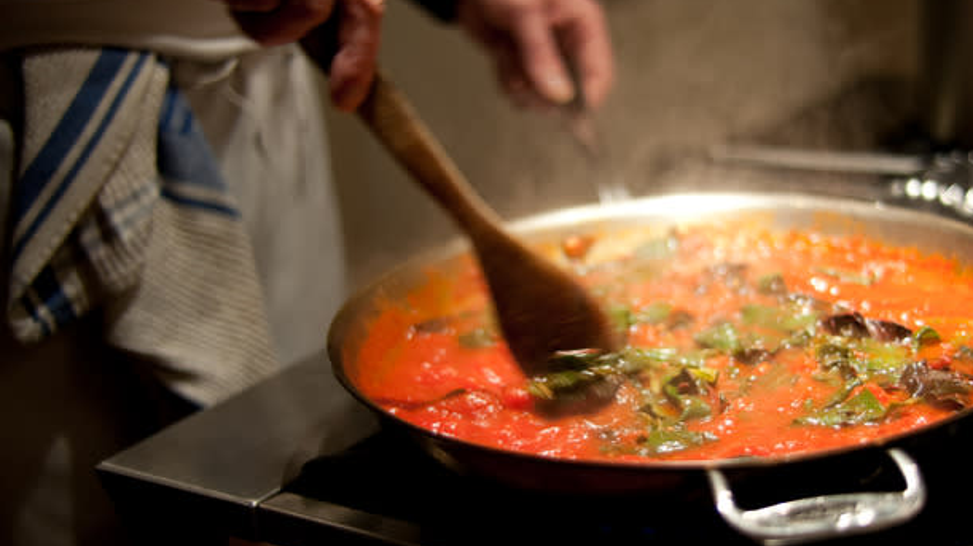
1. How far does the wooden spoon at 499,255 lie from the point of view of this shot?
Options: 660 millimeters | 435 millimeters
660 millimeters
